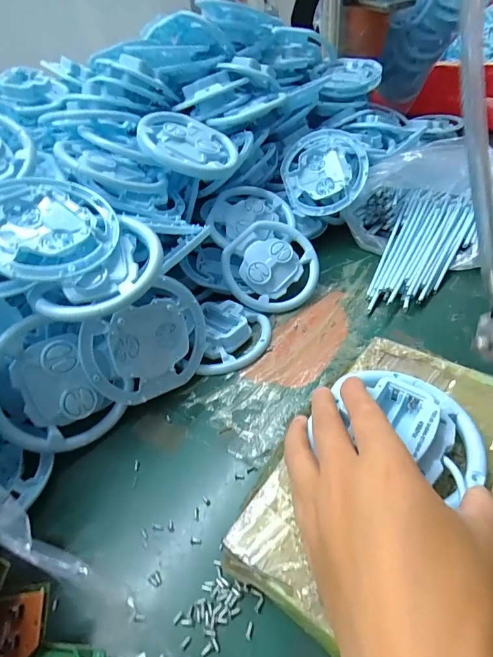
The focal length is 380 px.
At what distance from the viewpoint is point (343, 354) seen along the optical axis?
1.130 feet

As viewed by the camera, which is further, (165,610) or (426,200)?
(426,200)

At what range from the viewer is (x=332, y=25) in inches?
23.17

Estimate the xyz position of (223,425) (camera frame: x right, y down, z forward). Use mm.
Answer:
(-18, 77, 301)

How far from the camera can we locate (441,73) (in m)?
0.741

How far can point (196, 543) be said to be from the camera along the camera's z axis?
0.771ft

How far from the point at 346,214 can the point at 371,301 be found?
134 millimetres

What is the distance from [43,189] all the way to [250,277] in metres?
0.201

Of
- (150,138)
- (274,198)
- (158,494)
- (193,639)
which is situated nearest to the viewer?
(193,639)

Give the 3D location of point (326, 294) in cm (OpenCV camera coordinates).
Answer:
(8.8, -3.8, 42.1)

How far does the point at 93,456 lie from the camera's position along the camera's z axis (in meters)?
0.292

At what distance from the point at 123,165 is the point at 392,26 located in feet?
1.930

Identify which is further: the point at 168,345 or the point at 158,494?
the point at 168,345

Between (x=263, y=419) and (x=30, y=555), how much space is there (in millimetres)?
169

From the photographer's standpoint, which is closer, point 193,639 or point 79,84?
point 193,639

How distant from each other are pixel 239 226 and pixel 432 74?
61.1 cm

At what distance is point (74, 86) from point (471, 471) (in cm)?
58.7

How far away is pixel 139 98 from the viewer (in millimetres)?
454

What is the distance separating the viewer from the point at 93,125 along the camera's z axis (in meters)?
0.378

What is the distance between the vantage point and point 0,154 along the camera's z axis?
0.324 metres

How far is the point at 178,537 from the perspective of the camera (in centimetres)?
24.0

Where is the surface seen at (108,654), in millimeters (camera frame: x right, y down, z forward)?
(-70, 166, 195)

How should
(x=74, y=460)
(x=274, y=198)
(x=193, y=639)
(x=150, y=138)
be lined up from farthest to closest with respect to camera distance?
(x=274, y=198) > (x=150, y=138) > (x=74, y=460) > (x=193, y=639)
